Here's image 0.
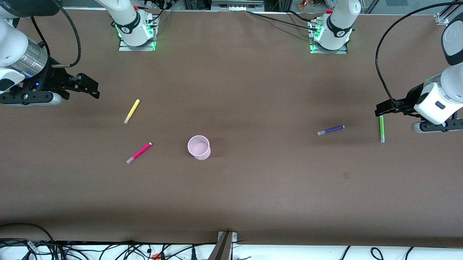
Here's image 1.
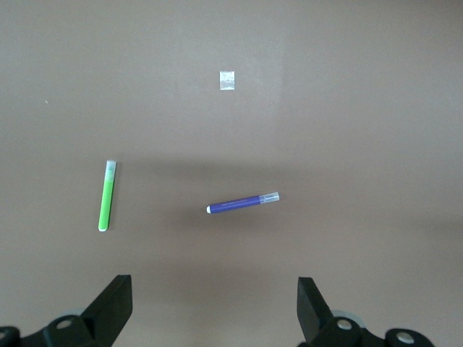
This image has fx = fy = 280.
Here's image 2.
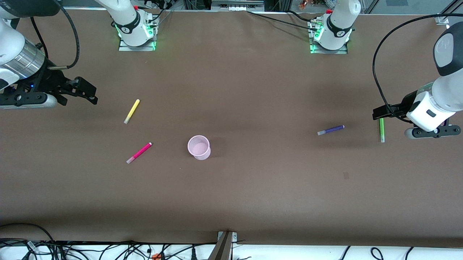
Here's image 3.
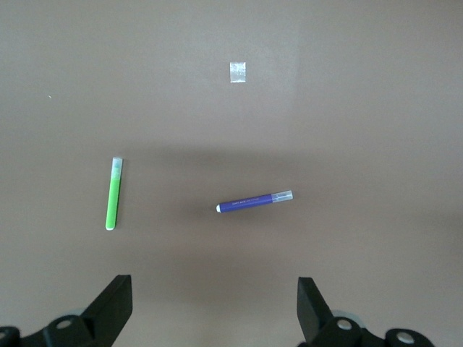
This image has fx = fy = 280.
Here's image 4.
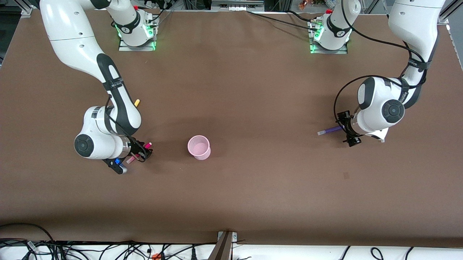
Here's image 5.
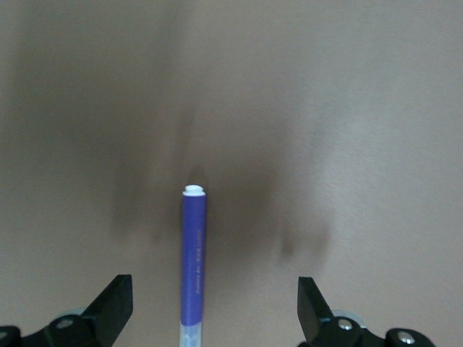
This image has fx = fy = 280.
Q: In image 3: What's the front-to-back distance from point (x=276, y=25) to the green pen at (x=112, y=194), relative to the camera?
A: 6.5 centimetres
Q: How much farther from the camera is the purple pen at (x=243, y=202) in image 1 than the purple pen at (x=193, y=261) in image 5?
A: 31.7 centimetres
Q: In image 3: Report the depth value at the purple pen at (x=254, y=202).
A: 48.6 centimetres
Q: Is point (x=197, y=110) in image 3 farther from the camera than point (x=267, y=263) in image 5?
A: yes
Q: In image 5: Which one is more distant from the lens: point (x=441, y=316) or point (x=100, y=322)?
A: point (x=441, y=316)
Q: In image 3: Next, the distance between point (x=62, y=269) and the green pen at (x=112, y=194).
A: 19.4 centimetres
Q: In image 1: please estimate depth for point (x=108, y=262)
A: 53.9 centimetres
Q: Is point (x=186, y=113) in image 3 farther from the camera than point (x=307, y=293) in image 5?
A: yes
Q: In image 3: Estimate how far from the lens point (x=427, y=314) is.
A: 54.5 centimetres
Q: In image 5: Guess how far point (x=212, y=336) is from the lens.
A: 20.5 centimetres
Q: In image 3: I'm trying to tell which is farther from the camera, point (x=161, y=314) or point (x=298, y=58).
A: point (x=161, y=314)
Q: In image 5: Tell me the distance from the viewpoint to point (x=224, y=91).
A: 19.1 centimetres
